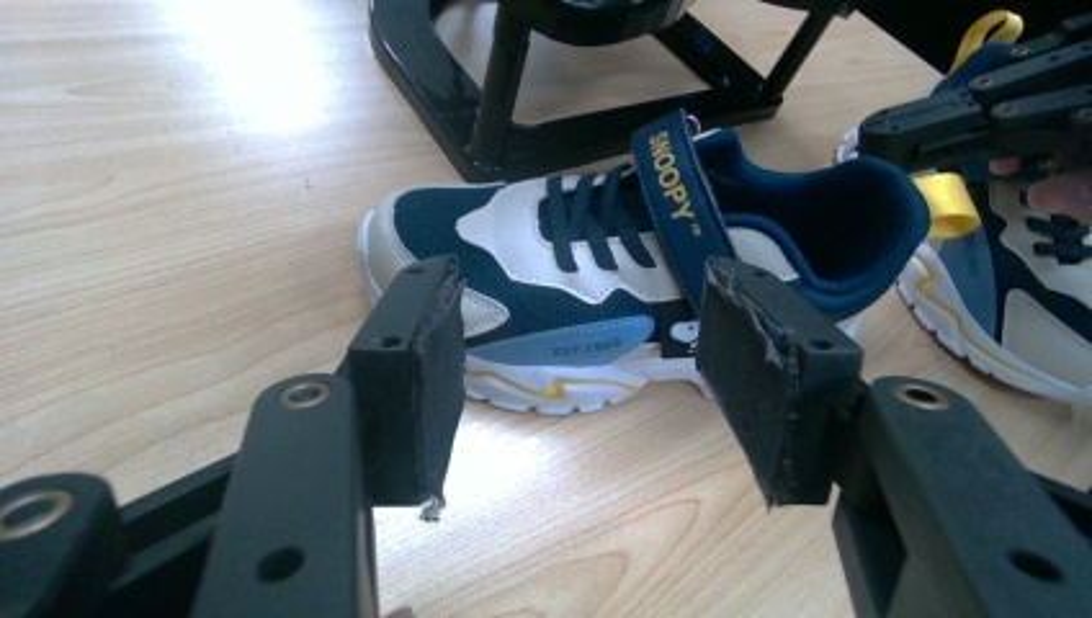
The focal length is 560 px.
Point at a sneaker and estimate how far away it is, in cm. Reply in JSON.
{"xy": [580, 251], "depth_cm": 20.1}
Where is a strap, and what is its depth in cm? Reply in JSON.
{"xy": [681, 199], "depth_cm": 18.5}
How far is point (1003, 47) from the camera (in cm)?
31.5
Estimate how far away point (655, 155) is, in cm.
19.3
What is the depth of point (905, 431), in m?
0.064
